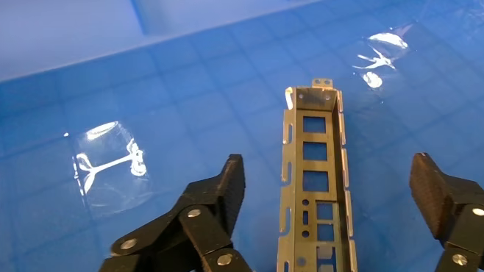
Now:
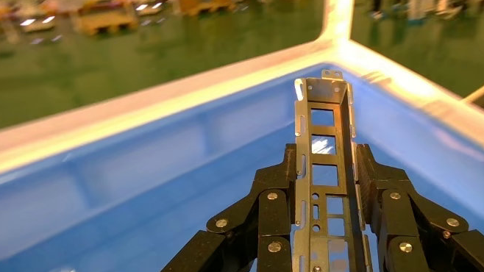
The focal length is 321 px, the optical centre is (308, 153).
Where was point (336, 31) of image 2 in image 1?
out of view
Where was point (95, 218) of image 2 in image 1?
[153, 50]
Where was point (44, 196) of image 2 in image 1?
out of view
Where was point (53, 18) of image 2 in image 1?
out of view
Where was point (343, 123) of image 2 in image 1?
moved
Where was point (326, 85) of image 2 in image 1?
moved
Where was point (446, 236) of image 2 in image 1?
on the gripper
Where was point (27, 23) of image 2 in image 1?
out of view
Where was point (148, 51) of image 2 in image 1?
out of view
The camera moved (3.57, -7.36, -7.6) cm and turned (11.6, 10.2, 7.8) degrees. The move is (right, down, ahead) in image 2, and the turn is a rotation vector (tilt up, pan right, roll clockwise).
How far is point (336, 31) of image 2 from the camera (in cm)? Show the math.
In image 1: out of view, so can't triangulate
Depth by eye: about 64.0 cm
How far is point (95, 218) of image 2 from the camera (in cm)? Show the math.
In image 1: (153, 50)
Lens distortion: small
Corrected for the turn = (153, 50) rotated by (-11.6, -10.2, -7.8) degrees = (74, 138)
Disparity in y = 138 - 218 = -80 px
Pixels from centre = 138 - 153 = -15 px
Depth = (focal length * move down - pixels from centre * move ahead) / disparity = (321 * (-7.36) - (-15) * (-7.6)) / (-80) = (-2362.56 - 114) / (-80) = -2476.56 / (-80) = 31.0 cm
